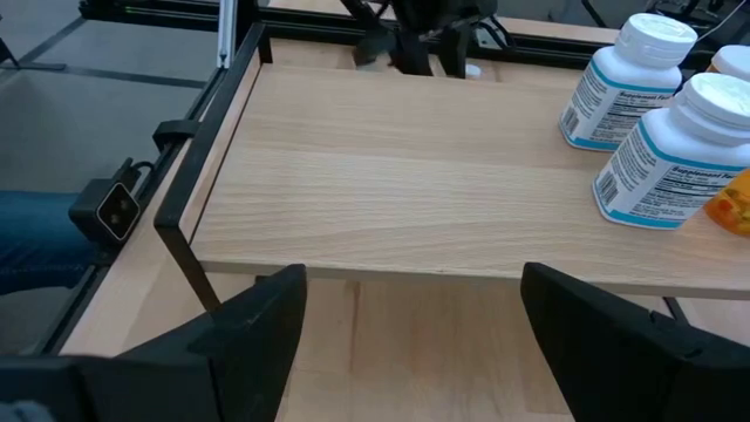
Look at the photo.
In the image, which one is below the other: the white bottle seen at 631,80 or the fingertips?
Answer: The fingertips.
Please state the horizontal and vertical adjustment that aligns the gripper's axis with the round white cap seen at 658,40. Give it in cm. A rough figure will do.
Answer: 15 cm to the right; 7 cm up.
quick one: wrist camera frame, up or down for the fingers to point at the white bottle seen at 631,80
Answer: Up.
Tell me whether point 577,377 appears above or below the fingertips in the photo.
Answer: Below.
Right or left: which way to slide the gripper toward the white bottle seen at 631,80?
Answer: Right.
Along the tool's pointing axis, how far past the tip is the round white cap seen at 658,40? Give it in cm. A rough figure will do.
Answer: 14 cm.
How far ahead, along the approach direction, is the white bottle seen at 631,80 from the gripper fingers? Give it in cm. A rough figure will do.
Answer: 15 cm.
